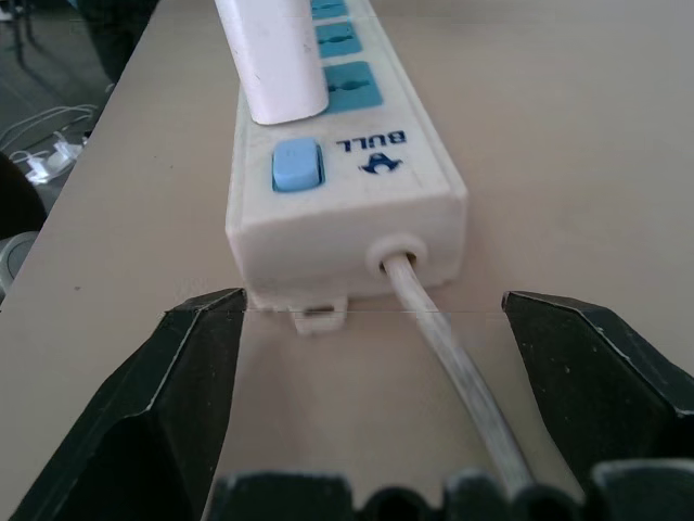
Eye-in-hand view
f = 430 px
<question>What's the range from the camera to the spot at pixel (100,288)? Reply in plain English.</question>
<answer>From where the picture was taken, the spot at pixel (100,288) is about 14.3 centimetres away.</answer>
<question>The spot at pixel (591,454) further away than the spot at pixel (382,191)?</question>
<answer>Nope</answer>
<question>What is the distance between the charger @ (270,59) and the spot at pixel (382,191), measured point to point? Reply in plain English.</question>
<answer>Taking depth into account, the charger @ (270,59) and the spot at pixel (382,191) are 5.1 centimetres apart.</answer>
<question>Guess how far the switch @ (297,165) is from the lens. Reply in plain English.</question>
<answer>From the viewpoint of this photo, the switch @ (297,165) is 10.8 centimetres away.</answer>
<question>what depth is the charger @ (270,59) at
Reply in plain English.</question>
<answer>Looking through the camera, the charger @ (270,59) is about 11.9 centimetres away.</answer>
<question>So how far is the spot at pixel (485,380) from the switch @ (297,165)? Reply in plain English.</question>
<answer>The distance of the spot at pixel (485,380) from the switch @ (297,165) is about 7.0 centimetres.</answer>
<question>I'd like to know the distance between the spot at pixel (591,454) and the spot at pixel (317,372). Reply in plain English.</question>
<answer>The 3D distance between the spot at pixel (591,454) and the spot at pixel (317,372) comes to 6.6 centimetres.</answer>
